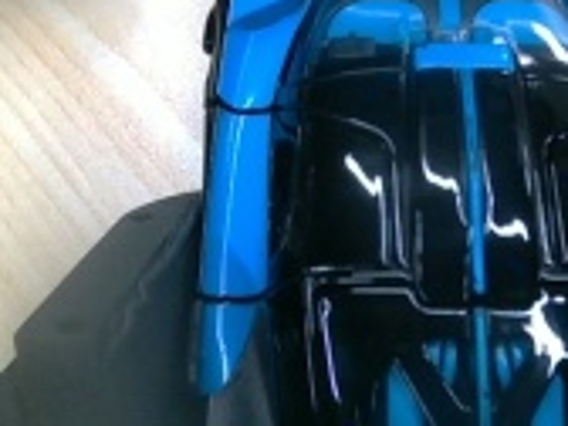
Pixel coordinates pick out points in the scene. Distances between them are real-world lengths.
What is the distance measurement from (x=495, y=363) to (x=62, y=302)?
4.1 centimetres

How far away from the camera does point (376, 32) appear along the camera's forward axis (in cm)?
8.0

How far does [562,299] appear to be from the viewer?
67 millimetres

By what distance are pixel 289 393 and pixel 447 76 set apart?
3.6 cm

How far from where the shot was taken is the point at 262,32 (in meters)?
0.088

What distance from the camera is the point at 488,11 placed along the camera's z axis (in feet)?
0.258

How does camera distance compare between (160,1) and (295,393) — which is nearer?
(295,393)

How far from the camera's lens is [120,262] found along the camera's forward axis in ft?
0.260

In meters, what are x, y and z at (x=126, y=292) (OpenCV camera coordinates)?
(-0.015, 0.008, 0.073)

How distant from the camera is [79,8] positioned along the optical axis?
138 millimetres

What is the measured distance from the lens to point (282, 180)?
8.0cm

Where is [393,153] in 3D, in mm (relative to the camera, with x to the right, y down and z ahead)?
(11, -6, 73)

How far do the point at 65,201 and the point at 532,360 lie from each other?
0.082m

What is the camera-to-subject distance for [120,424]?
0.228ft

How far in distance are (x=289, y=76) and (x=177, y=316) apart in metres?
0.029

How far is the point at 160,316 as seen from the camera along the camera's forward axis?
0.076 metres

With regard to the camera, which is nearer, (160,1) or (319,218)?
(319,218)

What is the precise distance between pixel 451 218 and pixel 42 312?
0.129 feet

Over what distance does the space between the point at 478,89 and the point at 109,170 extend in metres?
0.070

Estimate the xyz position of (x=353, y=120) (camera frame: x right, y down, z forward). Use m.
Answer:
(0.007, -0.010, 0.076)
